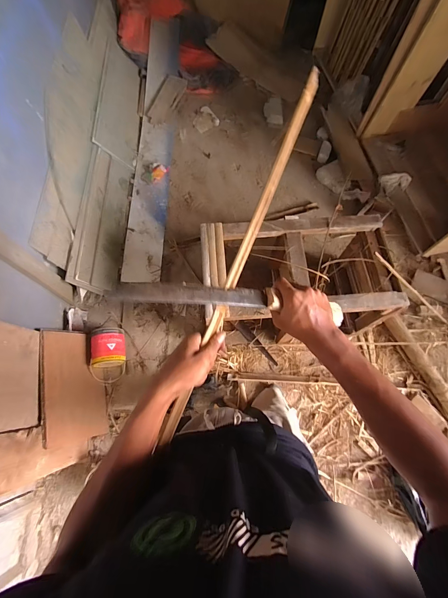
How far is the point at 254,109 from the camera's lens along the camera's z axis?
203.7 cm

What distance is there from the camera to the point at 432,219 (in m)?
1.89

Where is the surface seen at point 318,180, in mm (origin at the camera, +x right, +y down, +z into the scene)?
(611, -764, 1830)

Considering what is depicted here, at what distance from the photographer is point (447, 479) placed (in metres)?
0.33

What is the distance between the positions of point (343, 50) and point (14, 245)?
234.1 centimetres

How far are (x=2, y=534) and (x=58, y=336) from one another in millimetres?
762

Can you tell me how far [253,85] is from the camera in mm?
2112

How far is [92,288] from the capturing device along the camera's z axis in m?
1.45

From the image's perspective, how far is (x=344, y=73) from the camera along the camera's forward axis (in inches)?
76.66

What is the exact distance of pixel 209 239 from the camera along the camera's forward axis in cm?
113.9

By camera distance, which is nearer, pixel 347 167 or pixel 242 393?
pixel 242 393

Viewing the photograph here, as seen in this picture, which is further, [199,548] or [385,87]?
[385,87]

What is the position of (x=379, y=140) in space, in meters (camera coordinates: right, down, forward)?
(1.026, -1.046, 1.867)

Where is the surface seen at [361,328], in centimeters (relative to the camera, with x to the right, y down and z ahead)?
(66.7, 14.3, 137.1)

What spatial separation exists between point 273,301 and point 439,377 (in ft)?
4.52

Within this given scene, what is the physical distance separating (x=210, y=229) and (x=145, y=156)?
1052 millimetres

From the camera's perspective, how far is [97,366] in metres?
1.33

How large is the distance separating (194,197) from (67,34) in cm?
101.7

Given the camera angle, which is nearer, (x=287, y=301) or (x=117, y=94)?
(x=287, y=301)

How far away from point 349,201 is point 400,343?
920mm

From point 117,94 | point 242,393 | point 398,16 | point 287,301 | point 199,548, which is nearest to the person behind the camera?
point 199,548

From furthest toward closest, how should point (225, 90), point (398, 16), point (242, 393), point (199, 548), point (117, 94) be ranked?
point (225, 90) > point (117, 94) > point (398, 16) > point (242, 393) > point (199, 548)

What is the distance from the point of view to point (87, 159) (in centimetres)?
157.0
